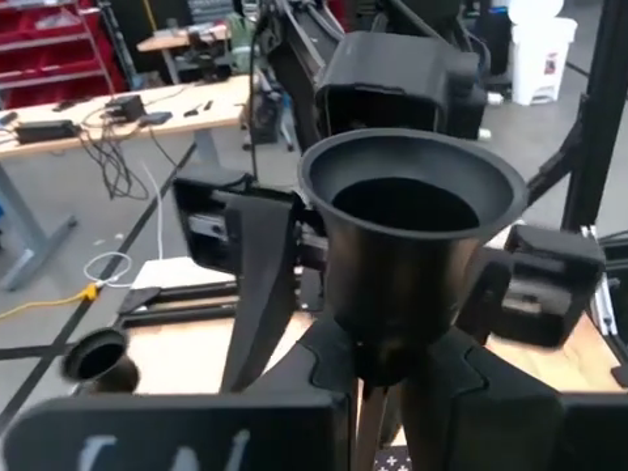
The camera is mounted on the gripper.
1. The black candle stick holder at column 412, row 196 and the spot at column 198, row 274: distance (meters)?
Close to 0.764 meters.
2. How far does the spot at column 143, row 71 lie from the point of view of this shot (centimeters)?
The spot at column 143, row 71 sits about 467.1 centimeters away.
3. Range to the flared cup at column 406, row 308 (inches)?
2.9 inches, roughly.
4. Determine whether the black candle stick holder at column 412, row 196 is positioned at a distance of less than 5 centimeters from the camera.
No
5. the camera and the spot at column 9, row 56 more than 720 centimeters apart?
No
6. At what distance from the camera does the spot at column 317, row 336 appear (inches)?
Approximately 3.0 inches.
